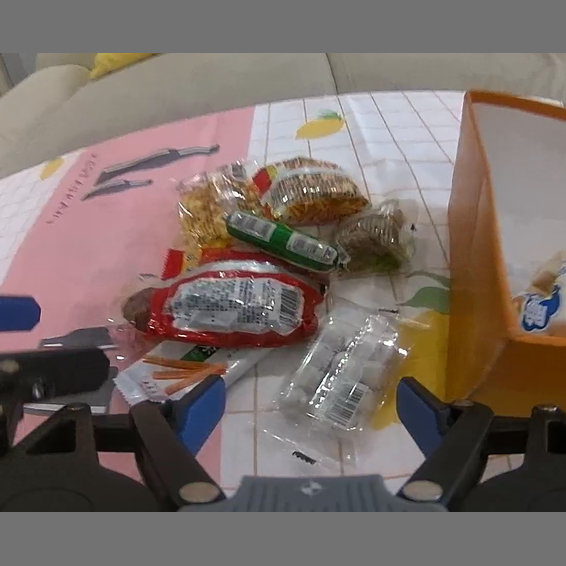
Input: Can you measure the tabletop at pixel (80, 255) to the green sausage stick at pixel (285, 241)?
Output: 234mm.
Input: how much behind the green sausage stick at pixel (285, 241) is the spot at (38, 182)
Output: 249mm.
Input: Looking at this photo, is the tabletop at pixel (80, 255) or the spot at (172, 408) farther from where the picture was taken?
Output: The tabletop at pixel (80, 255).
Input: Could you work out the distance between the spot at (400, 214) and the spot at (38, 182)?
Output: 550mm.
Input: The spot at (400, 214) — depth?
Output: 266mm.
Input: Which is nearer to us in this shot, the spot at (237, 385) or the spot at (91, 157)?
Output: The spot at (237, 385).
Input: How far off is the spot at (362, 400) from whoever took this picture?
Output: 202mm.
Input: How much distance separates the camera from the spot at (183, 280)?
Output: 254mm.
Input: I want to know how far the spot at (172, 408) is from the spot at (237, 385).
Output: 144mm.
